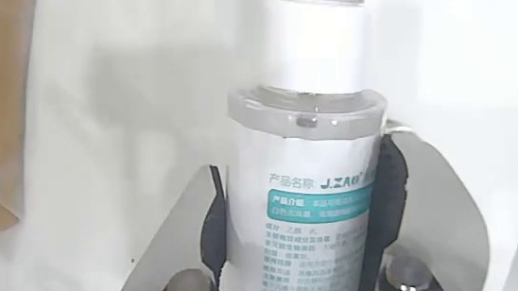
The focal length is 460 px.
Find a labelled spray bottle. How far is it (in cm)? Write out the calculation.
Position in the image: (305, 130)
Edge pixels: (234, 135), (378, 142)
Apparent span = sqrt((378 - 234)^2 + (142 - 135)^2) = 144 px
True span ≈ 3.3 cm
Depth = focal length * true span / apparent span = 460 * 3.3 / 144 = 10.5 cm
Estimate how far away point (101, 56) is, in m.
0.215
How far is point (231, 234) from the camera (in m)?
0.114
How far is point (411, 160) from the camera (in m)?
0.108
